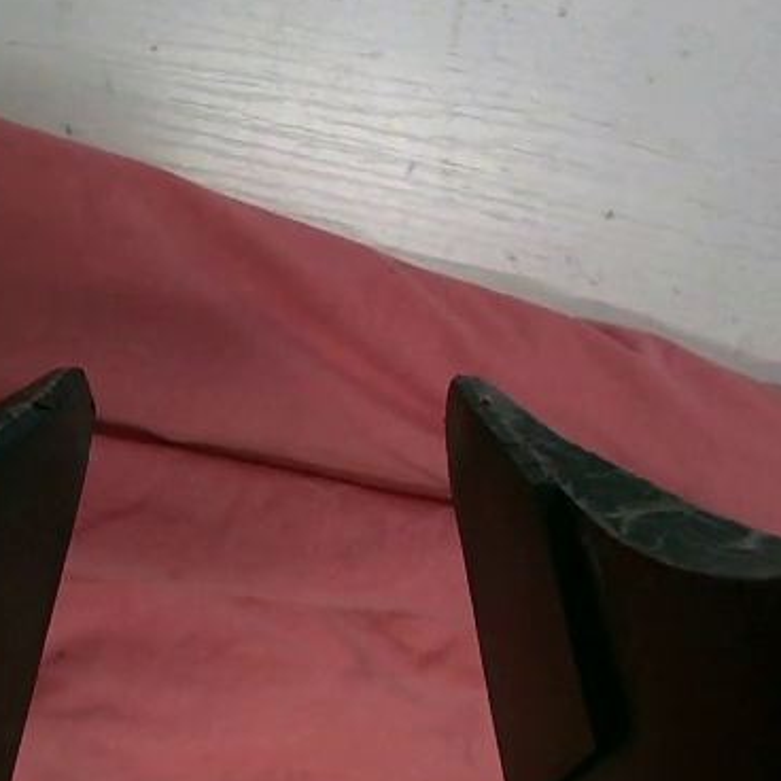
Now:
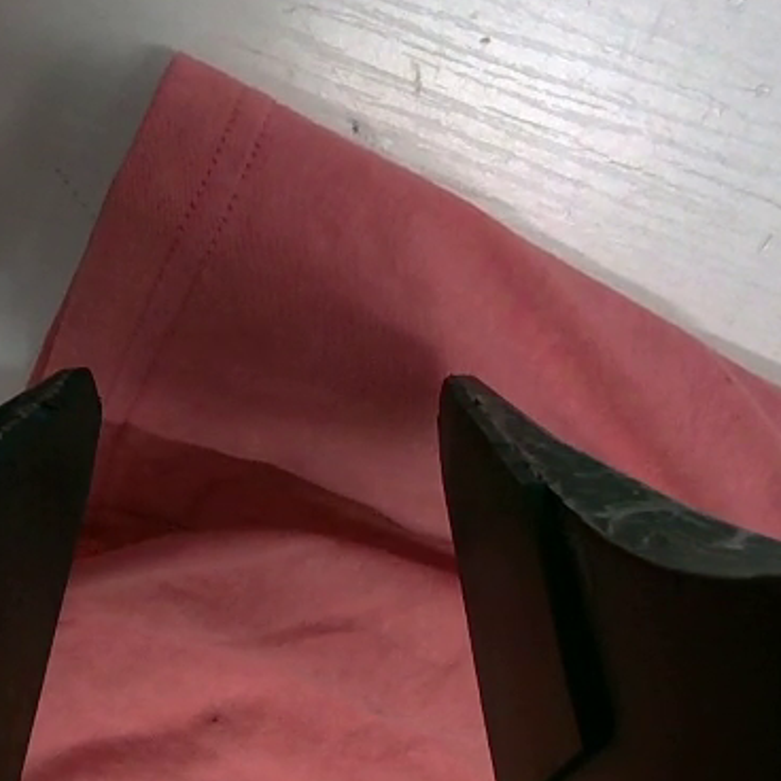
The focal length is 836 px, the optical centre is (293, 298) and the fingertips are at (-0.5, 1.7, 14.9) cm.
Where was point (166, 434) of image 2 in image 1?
out of view
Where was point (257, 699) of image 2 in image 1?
[95, 629]
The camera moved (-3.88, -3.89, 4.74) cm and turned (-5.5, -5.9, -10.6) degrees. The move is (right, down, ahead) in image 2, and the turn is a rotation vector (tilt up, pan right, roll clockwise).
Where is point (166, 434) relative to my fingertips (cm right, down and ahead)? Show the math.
In image 1: out of view, so can't triangulate
Depth by eye ≈ 17.6 cm
Right of the camera = (x - centre x) × depth / focal length = (166 - 293) × 17.6 / 836 = -2.7 cm
Down from the camera = (y - centre y) × depth / focal length = (434 - 298) × 17.6 / 836 = 2.9 cm
Offset = (right, down, depth) - fingertips = (-2.7, 2.9, 17.6) - (-0.5, 1.7, 14.9) = (-2.2, 1.2, 2.7) cm
Between the fingers? no
